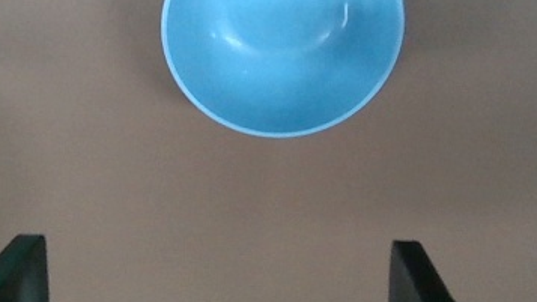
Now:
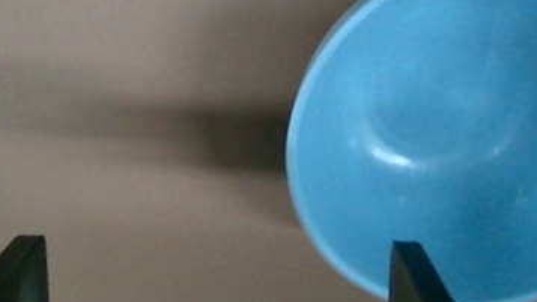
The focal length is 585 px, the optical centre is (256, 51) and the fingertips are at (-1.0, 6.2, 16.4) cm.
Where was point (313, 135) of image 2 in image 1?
[178, 37]
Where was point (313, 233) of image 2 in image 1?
[194, 100]
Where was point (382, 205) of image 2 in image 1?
[233, 76]
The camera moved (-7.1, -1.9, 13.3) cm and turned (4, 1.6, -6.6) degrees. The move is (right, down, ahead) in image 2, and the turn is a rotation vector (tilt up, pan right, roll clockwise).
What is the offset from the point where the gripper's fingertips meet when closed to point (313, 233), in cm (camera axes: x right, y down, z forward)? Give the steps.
In image 1: (194, 100)
Lens distortion: small
Corrected for the turn = (194, 100) rotated by (-4, -1.6, 6.6) degrees = (169, 133)
Disparity in x = 169 − 313 = -144 px
Pixels from centre = 169 − 256 = -87 px
Depth = (focal length × move right − pixels from centre × move ahead) ÷ disparity = (585 × (-7.1) − (-87) × 13.3) ÷ (-144) = (-4153.5 − (-1157.1)) ÷ (-144) = -2996.4 ÷ (-144) = 20.8 cm
Right of the camera = (x − centre x) × depth ÷ focal length = (313 − 256) × 20.8 ÷ 585 = 2.0 cm
Down from the camera = (y − centre y) × depth ÷ focal length = (233 − 51) × 20.8 ÷ 585 = 6.5 cm
From the fingertips = (right, down, depth) − fingertips = (2.0, 6.5, 20.8) − (-1.0, 6.2, 16.4) = (3.0, 0.3, 4.4) cm
Between the fingers? no
